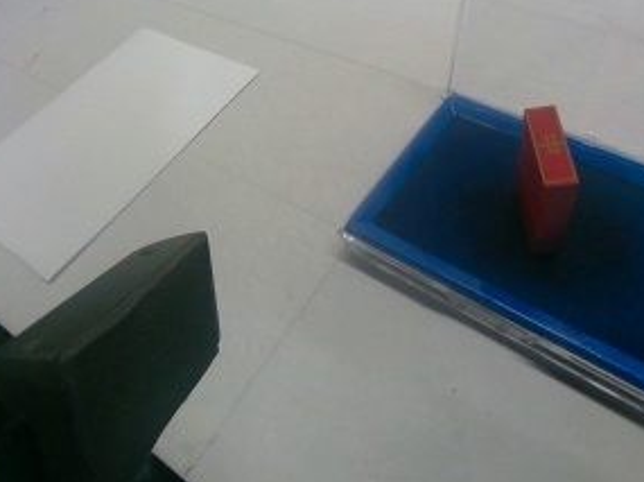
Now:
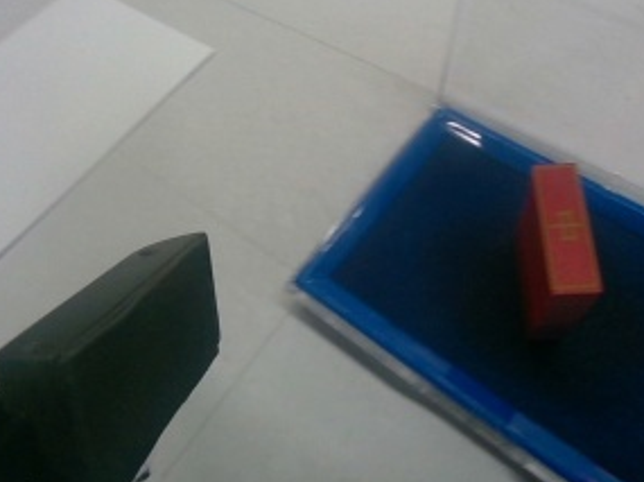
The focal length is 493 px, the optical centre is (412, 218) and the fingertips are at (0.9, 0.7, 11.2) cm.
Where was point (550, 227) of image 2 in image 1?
[539, 146]
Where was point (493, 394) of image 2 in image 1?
[512, 296]
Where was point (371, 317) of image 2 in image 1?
[409, 248]
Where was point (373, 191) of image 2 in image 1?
[401, 159]
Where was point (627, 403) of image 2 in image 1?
[612, 293]
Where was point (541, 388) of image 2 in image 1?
[547, 288]
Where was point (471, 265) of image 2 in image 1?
[484, 206]
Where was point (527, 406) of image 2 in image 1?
[538, 301]
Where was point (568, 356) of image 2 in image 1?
[565, 264]
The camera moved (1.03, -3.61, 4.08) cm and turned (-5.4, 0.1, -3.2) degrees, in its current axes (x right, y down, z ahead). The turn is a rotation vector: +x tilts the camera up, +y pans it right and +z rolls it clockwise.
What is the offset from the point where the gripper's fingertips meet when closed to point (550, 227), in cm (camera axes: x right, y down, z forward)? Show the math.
Same point in image 1: (539, 146)
Lens distortion: small
Without the rotation = (539, 146) rotated by (5.4, -0.1, 3.2) degrees = (546, 105)
Disparity in y = 105 - 227 = -122 px
Pixels from centre = 105 - 218 = -113 px
Depth = (focal length * move down - pixels from centre * move ahead) / disparity = (493 * (-3.61) - (-113) * 4.08) / (-122) = (-1779.73 - (-461.04)) / (-122) = -1318.69 / (-122) = 10.8 cm
Right of the camera = (x - centre x) * depth / focal length = (550 - 412) * 10.8 / 493 = 3.0 cm
Down from the camera = (y - centre y) * depth / focal length = (227 - 218) * 10.8 / 493 = 0.2 cm
Offset = (right, down, depth) - fingertips = (3.0, 0.2, 10.8) - (0.9, 0.7, 11.2) = (2.1, -0.5, -0.4) cm
Would the fingertips close on that exact spot? maybe
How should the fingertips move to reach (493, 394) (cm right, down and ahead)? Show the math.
Same point in image 1: (512, 296)
Lens distortion: small
Without the rotation = (512, 296) rotated by (5.4, -0.1, 3.2) degrees = (507, 254)
Disparity in y = 254 - 394 = -140 px
Pixels from centre = 254 - 218 = 36 px
Depth = (focal length * move down - pixels from centre * move ahead) / disparity = (493 * (-3.61) - 36 * 4.08) / (-140) = (-1779.73 - 146.88) / (-140) = -1926.61 / (-140) = 13.8 cm
Right of the camera = (x - centre x) * depth / focal length = (493 - 412) * 13.8 / 493 = 2.3 cm
Down from the camera = (y - centre y) * depth / focal length = (394 - 218) * 13.8 / 493 = 4.9 cm
Offset = (right, down, depth) - fingertips = (2.3, 4.9, 13.8) - (0.9, 0.7, 11.2) = (1.4, 4.2, 2.6) cm
Would the fingertips close on that exact spot? no
